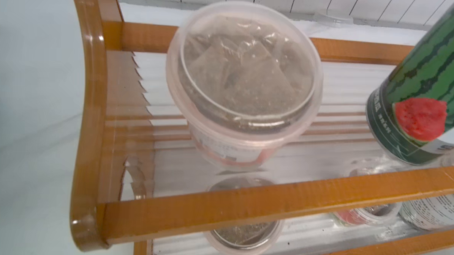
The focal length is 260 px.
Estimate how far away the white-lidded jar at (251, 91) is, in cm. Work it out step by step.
Real size: about 7.5 cm
Endpoints: (193, 14), (289, 141)
Size in the image = sqrt((289 - 193)^2 + (141 - 14)^2) = 159 px
Depth = focal length * real size / size in the image = 260 * 7.5 / 159 = 12.3 cm
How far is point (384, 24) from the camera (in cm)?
55.0
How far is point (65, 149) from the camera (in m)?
0.289
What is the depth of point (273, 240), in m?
0.236
